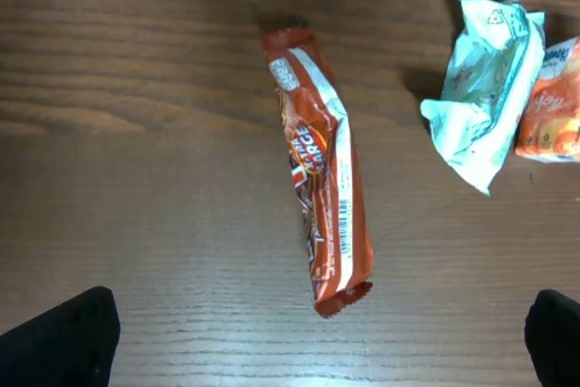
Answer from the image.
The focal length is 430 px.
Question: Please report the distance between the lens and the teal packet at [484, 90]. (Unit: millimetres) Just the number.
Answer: 253

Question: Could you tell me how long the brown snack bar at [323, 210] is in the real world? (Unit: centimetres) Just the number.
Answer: 18.3

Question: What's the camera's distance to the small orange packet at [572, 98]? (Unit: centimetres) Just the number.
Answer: 24.9

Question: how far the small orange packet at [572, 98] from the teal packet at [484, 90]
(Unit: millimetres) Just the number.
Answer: 50

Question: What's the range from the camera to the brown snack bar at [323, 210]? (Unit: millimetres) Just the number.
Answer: 249

